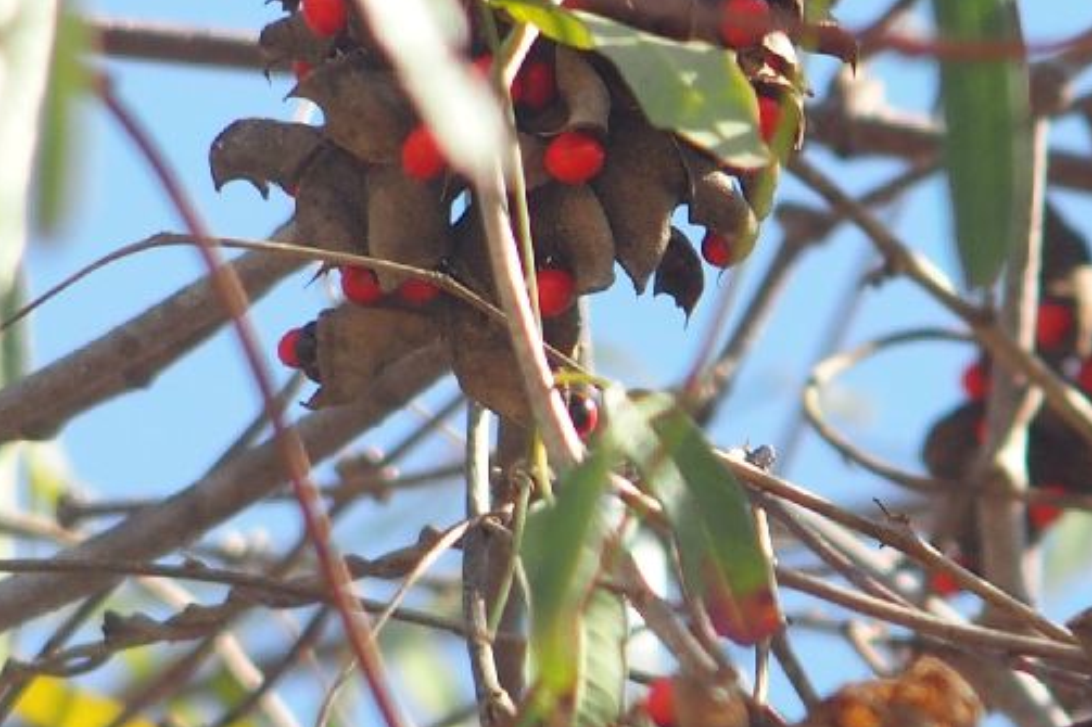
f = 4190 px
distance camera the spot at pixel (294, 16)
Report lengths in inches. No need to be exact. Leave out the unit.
20
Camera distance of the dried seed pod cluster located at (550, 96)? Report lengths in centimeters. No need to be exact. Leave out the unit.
50
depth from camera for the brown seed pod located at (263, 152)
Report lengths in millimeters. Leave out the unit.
509
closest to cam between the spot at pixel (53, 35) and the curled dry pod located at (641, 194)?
spot at pixel (53, 35)
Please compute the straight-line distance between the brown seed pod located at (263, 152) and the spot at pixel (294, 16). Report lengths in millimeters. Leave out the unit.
17
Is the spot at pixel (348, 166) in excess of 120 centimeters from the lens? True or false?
false
